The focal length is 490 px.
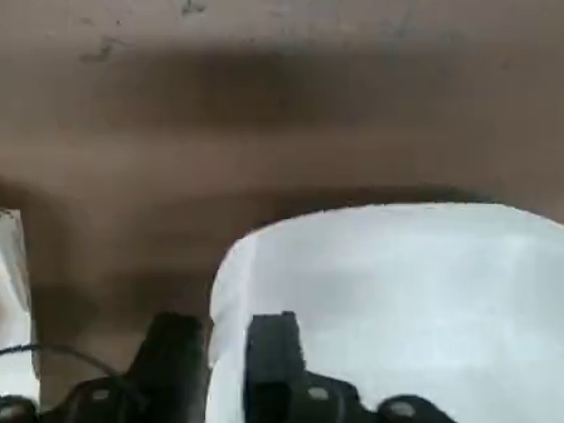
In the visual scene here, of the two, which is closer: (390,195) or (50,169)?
(50,169)

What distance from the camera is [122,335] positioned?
0.680 ft

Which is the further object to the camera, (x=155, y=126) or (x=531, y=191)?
(x=531, y=191)

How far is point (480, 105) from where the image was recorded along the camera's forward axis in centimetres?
19.2

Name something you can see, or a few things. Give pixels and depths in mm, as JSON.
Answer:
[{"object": "egg box", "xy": [4, 311], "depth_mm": 190}]

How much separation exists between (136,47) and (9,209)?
80mm

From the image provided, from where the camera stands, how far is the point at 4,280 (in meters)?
0.187

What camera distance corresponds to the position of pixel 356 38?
177mm

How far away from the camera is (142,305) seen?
0.204m

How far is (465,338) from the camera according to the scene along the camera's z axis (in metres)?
0.214

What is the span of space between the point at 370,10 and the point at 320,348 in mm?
135

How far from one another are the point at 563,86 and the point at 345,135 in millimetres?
88

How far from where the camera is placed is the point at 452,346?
214mm

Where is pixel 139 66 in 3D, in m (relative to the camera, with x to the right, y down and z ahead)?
(-0.052, -0.053, 0.171)

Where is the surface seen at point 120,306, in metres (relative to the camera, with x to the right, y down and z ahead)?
(-0.068, 0.040, 0.202)

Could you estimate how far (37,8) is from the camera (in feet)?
0.524
